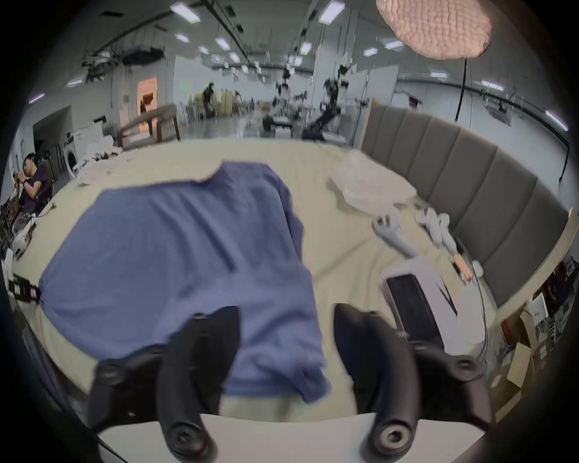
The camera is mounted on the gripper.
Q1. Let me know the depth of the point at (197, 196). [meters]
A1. 0.371 m.

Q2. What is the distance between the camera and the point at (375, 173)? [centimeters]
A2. 46.7 cm.

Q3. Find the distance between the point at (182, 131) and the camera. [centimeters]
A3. 365.9 cm.

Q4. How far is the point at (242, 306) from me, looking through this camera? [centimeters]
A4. 20.0 cm.

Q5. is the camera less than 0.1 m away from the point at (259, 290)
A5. No.

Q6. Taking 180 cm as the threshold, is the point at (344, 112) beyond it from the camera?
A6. Yes.

